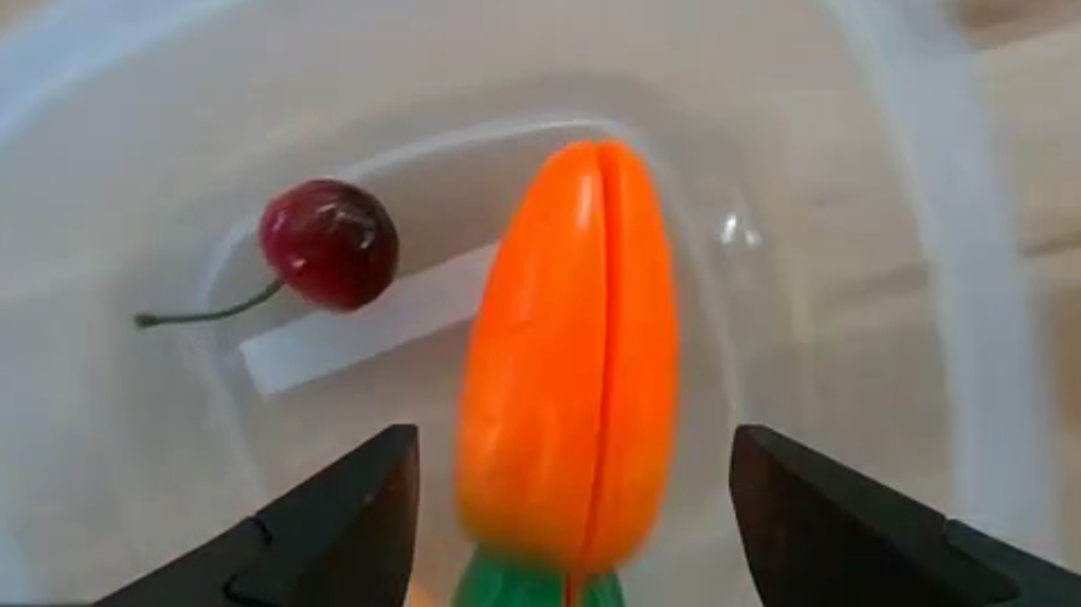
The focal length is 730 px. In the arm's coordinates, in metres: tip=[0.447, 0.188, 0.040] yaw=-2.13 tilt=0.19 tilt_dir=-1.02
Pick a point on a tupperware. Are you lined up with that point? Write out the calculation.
Tupperware: pixel (1, 262)
Going straight down, the gripper lands at: (592, 463)
Gap right in the image ≈ -0.113 m
Gap up in the image ≈ 0.028 m
Image right, in the arm's axes = (cos(yaw), sin(yaw)) = (cos(-2.13), sin(-2.13)) = (-0.531, -0.848)
Image up, in the arm's axes = (-sin(yaw), cos(yaw)) = (0.848, -0.531)
Move = gap right × image right + gap up × image up = -0.113 × (-0.531, -0.848) + 0.028 × (0.848, -0.531) = (0.084, 0.081) m
Target = tip + move = (0.447, 0.188) + (0.084, 0.081) = (0.531, 0.269) m
Length of the move = √(0.084² + 0.081²) = 0.117 m
Lined up (within 0.02 m)? 0.117 ≥ 0.02, so no
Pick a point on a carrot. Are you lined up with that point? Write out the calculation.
Carrot: pixel (567, 384)
Going straight down, the gripper lands at: (592, 463)
Gap right in the image ≈ -0.004 m
Gap up in the image ≈ 0.013 m
Image right, in the arm's axes = (cos(yaw), sin(yaw)) = (cos(-2.13), sin(-2.13)) = (-0.531, -0.848)
Image up, in the arm's axes = (-sin(yaw), cos(yaw)) = (0.848, -0.531)
Move = gap right × image right + gap up × image up = -0.004 × (-0.531, -0.848) + 0.013 × (0.848, -0.531) = (0.013, -0.004) m
Target = tip + move = (0.447, 0.188) + (0.013, -0.004) = (0.460, 0.184) m
Length of the move = √(0.013² + (-0.004)²) = 0.014 m
Lined up (within 0.02 m)? 0.014 < 0.02, so yes
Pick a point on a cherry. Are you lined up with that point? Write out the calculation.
Cherry: pixel (332, 244)
Going straight down, the gripper lands at: (592, 463)
Gap right in the image ≈ -0.041 m
Gap up in the image ≈ 0.032 m
Image right, in the arm's axes = (cos(yaw), sin(yaw)) = (cos(-2.13), sin(-2.13)) = (-0.531, -0.848)
Image up, in the arm's axes = (-sin(yaw), cos(yaw)) = (0.848, -0.531)
Move = gap right × image right + gap up × image up = -0.041 × (-0.531, -0.848) + 0.032 × (0.848, -0.531) = (0.049, 0.018) m
Target = tip + move = (0.447, 0.188) + (0.049, 0.018) = (0.496, 0.206) m
Length of the move = √(0.049² + 0.018²) = 0.052 m
Lined up (within 0.02 m)? 0.052 ≥ 0.02, so no
